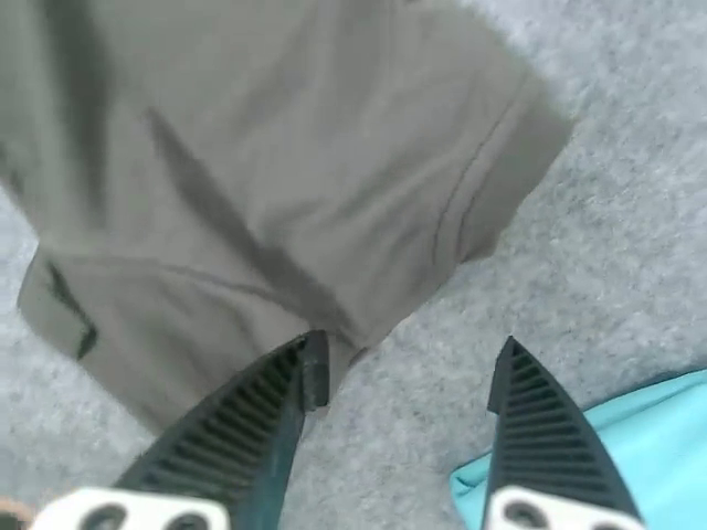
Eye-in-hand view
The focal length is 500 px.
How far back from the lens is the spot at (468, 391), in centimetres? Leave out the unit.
23.3

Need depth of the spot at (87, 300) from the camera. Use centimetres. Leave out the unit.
19.7

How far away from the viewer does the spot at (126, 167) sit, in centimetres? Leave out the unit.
18.8

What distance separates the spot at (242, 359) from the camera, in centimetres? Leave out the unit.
21.1

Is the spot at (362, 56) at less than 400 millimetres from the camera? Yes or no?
yes

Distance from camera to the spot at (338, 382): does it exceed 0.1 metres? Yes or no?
yes

